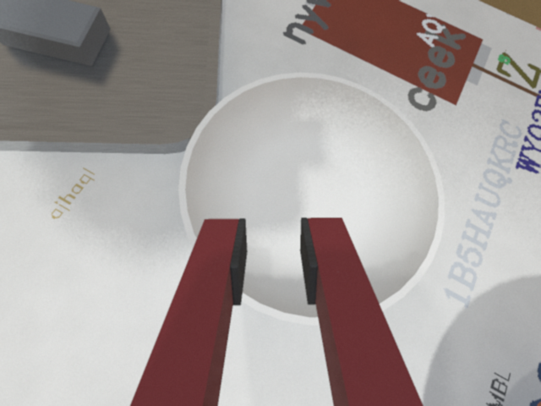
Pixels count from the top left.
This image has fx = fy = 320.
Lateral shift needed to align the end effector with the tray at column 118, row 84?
left by 0.09 m
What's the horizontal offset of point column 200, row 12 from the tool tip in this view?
left by 0.05 m
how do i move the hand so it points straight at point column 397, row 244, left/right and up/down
right by 0.06 m; down by 0.03 m
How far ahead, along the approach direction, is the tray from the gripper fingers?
0.10 m
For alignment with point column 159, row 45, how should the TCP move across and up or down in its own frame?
left by 0.07 m; up by 0.06 m
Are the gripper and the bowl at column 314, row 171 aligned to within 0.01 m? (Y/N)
N
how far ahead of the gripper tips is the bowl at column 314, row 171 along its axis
0.07 m
